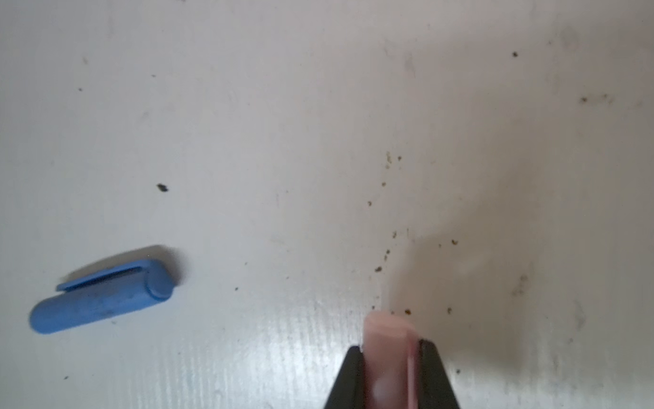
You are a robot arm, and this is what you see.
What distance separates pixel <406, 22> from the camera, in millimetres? about 95 millimetres
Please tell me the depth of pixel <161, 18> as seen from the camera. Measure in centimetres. about 12.6 centimetres
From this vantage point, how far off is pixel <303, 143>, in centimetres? about 11.2 centimetres
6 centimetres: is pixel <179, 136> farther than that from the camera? yes
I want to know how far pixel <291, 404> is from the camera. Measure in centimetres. about 12.8 centimetres
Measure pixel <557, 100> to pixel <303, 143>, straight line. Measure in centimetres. about 8.2 centimetres
